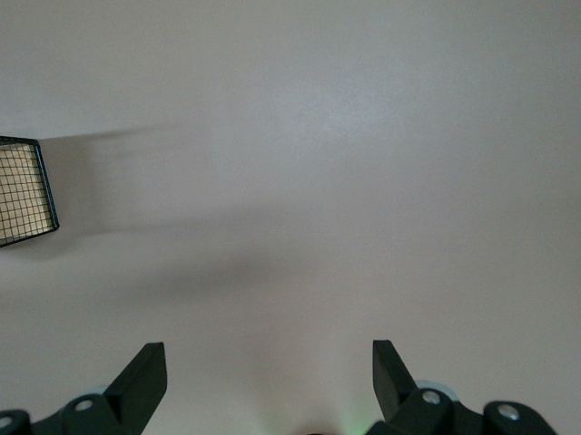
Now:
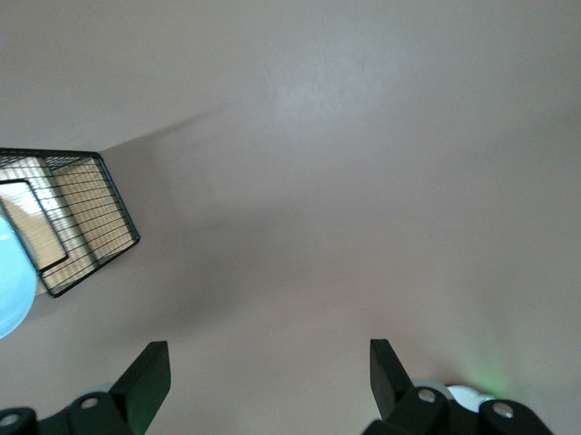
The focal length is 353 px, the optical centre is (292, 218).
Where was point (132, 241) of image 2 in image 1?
[49, 228]
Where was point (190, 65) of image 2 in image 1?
[139, 81]
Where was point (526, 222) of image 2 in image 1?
[429, 302]
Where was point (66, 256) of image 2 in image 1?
out of view
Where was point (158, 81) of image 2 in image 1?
[107, 88]
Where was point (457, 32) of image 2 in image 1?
[396, 110]
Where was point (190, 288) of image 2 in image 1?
[95, 285]
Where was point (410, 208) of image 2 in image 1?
[319, 262]
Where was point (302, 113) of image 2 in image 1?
[234, 150]
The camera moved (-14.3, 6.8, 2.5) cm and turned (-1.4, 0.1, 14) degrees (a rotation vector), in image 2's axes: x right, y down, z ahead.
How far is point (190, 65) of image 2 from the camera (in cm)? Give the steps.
Same point in image 1: (139, 81)
Lens distortion: small
Corrected for the turn = (139, 81) rotated by (1.4, -0.1, -14) degrees = (107, 113)
Disparity in x = 107 - 190 = -83 px
Pixels from centre = 107 - 292 = -185 px
Depth = (focal length · move right - pixels from centre · move ahead) / disparity = (353 · (-14.3) - (-185) · 2.5) / (-83) = (-5047.9 - (-462.5)) / (-83) = -4585.4 / (-83) = 55.2 cm
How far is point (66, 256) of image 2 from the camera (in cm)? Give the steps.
Same point in image 1: out of view, so can't triangulate
Depth ≈ 40.6 cm
